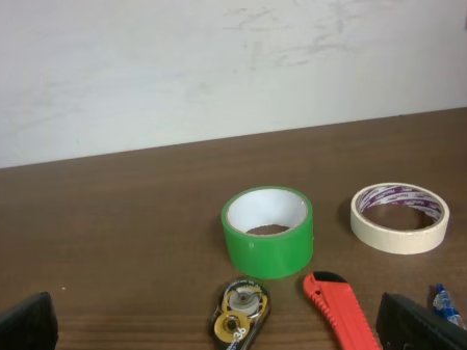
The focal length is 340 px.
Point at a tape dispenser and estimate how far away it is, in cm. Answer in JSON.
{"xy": [238, 324], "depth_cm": 27.2}
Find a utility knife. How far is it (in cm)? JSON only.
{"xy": [346, 332], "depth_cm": 25.1}
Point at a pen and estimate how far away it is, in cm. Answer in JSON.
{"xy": [443, 304], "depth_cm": 26.1}
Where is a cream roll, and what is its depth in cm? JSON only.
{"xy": [400, 216], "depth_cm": 36.5}
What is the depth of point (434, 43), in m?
0.52
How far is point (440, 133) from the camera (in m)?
0.51
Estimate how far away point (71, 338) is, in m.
0.30
